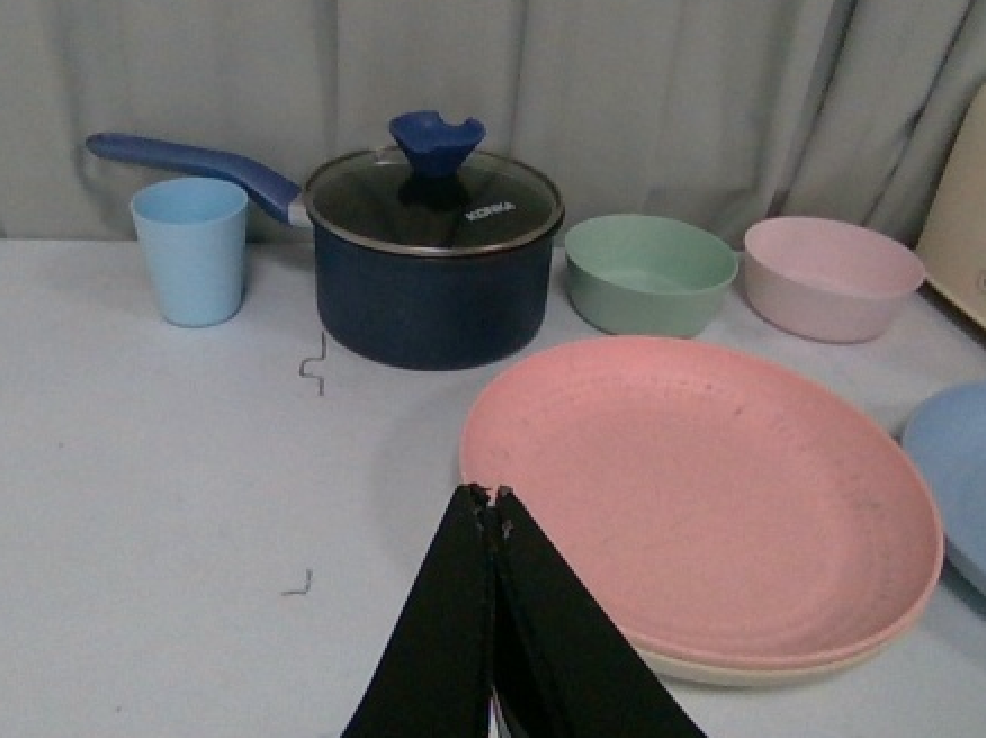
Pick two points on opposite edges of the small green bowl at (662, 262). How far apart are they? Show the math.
Actual span ≈ 11.2 cm
Edge pixels: (569, 271), (735, 278)
Apparent span = sqrt((735 - 569)^2 + (278 - 271)^2) = 166 px
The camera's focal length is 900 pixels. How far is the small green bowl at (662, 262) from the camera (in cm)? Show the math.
Distance from the camera = focal length * actual span / apparent span = 900 * 11.2 / 166 = 60.7 cm
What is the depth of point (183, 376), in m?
0.564
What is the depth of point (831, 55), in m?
0.638
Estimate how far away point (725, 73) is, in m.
0.640
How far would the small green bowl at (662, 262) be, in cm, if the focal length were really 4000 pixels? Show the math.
Distance from the camera = focal length * actual span / apparent span = 4000 * 11.2 / 166 = 269.9 cm
